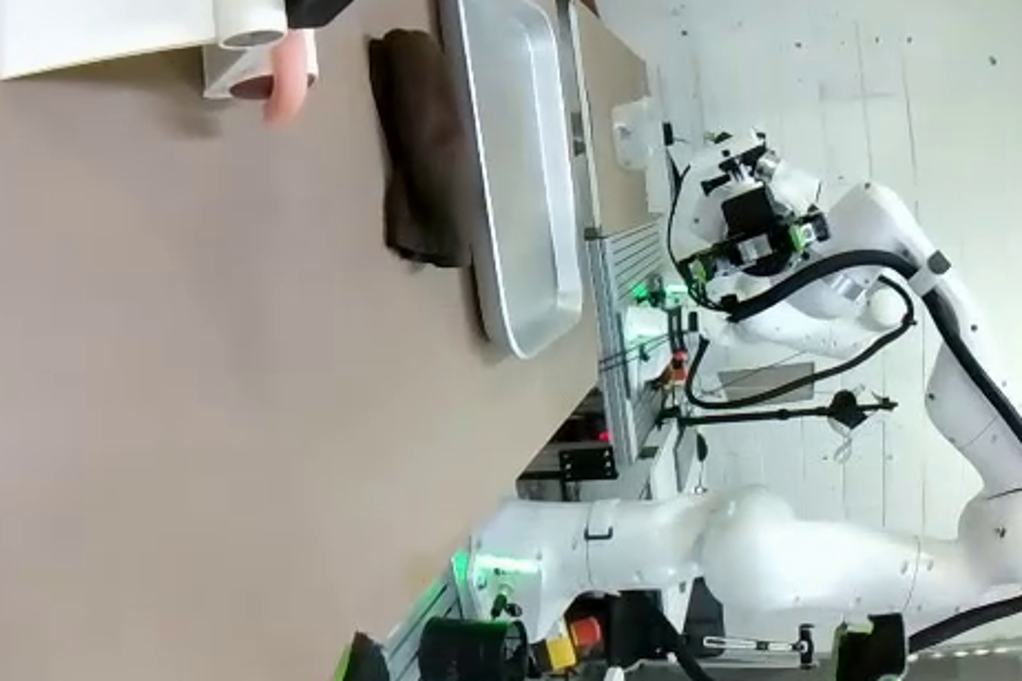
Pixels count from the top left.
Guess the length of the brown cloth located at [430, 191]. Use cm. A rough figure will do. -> 17 centimeters
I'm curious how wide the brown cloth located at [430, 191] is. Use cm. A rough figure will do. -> 5 centimeters
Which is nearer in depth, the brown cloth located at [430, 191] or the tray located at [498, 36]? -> the brown cloth
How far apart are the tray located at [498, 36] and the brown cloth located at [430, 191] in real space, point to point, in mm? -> 314 millimeters
